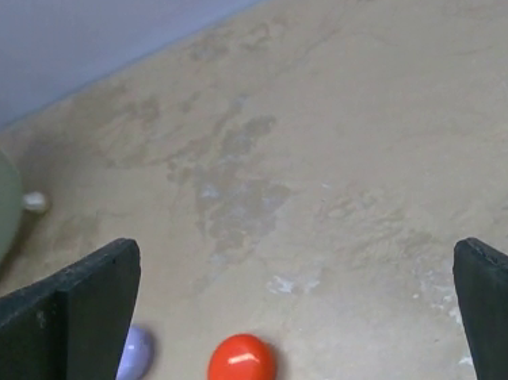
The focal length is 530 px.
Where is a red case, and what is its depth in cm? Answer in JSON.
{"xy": [240, 371], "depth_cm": 34.6}
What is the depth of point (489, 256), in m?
0.126
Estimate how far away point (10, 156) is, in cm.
73.1
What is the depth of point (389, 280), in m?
0.349
